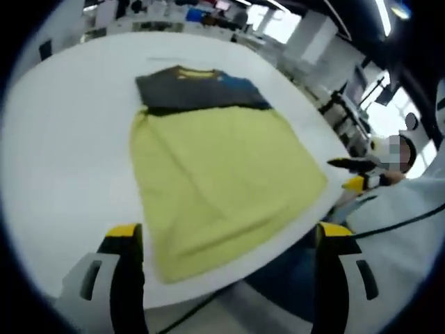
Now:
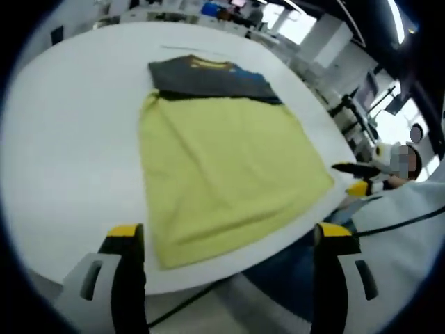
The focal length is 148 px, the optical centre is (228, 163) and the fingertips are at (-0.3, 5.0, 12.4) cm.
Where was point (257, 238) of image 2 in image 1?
[255, 246]
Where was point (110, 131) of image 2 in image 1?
[102, 152]
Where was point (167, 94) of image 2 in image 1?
[156, 111]
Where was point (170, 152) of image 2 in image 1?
[163, 169]
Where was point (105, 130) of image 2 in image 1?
[97, 151]
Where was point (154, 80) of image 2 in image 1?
[142, 96]
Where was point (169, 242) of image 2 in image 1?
[169, 257]
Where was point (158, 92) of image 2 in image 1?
[146, 109]
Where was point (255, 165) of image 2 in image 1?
[247, 174]
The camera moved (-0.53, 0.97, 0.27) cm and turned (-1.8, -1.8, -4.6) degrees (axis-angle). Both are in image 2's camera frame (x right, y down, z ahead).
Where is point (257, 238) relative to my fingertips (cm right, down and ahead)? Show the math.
In image 1: (255, 246)
Lens distortion: too large to triangulate
Estimated depth ≈ 17.0 cm
Right of the camera ≈ 3.8 cm
Down from the camera ≈ 9.6 cm
Offset = (right, down, depth) - fingertips = (3.8, 9.6, 17.0) - (-0.3, 5.0, 12.4) = (4.1, 4.6, 4.6) cm
Would closing now pinch that exact spot? no
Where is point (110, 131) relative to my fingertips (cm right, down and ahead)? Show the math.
In image 1: (102, 152)
Lens distortion: too large to triangulate
Estimated depth ≈ 15.7 cm
Right of the camera ≈ -16.7 cm
Down from the camera ≈ -4.4 cm
Offset = (right, down, depth) - fingertips = (-16.7, -4.4, 15.7) - (-0.3, 5.0, 12.4) = (-16.4, -9.4, 3.3) cm
Would closing now pinch that exact spot? no
